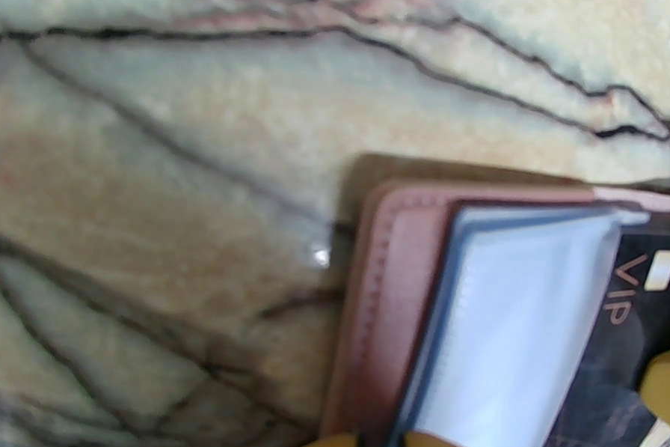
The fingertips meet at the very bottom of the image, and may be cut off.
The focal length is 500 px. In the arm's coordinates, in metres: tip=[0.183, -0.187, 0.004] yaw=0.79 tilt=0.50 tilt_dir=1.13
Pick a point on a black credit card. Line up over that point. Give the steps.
Black credit card: at (621, 359)
Spot straight below the gripper: (352, 429)
Offset right in the picture: about 0.076 m
Offset up in the picture: about -0.006 m (measured parallel to the ground, though from here the point appears above the landing spot)
Picture right, in the arm's axes = (cos(yaw), sin(yaw)) = (cos(0.79), sin(0.79)) = (0.704, 0.710)
Picture up, in the arm's axes = (-sin(yaw), cos(yaw)) = (-0.710, 0.704)
Move = offset right * picture right + offset up * picture up = 0.076 * (0.704, 0.710) + (-0.006) * (-0.710, 0.704) = (0.058, 0.050) m
Goal = tip + move = (0.183, -0.187) + (0.058, 0.050) = (0.241, -0.137) m
Distance to move = sqrt(0.058^2 + 0.050^2) = 0.077 m
Lined up already (within 0.02 m)? 0.077 >= 0.02, so no
